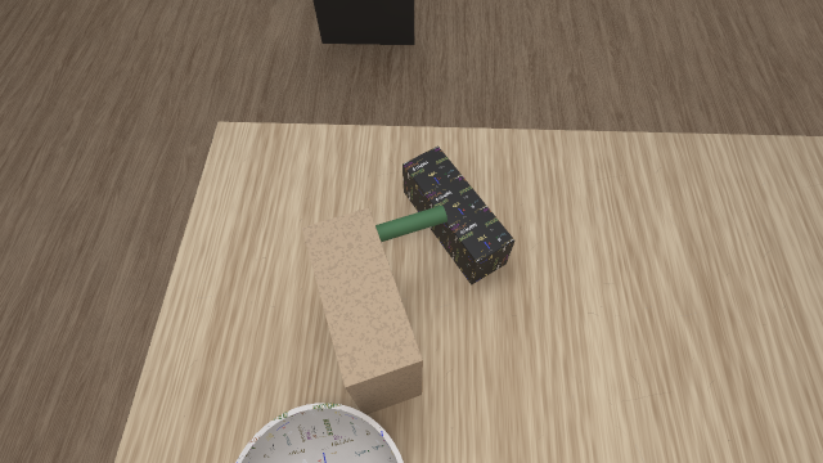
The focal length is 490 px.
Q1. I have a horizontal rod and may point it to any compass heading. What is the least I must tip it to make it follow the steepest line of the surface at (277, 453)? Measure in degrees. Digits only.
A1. 60

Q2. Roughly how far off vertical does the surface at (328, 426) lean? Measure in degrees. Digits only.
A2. 30

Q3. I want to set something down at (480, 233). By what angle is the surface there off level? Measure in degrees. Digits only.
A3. 0

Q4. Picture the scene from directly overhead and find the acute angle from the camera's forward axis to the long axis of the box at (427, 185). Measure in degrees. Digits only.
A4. 30

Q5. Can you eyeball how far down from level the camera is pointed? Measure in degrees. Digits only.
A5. 61

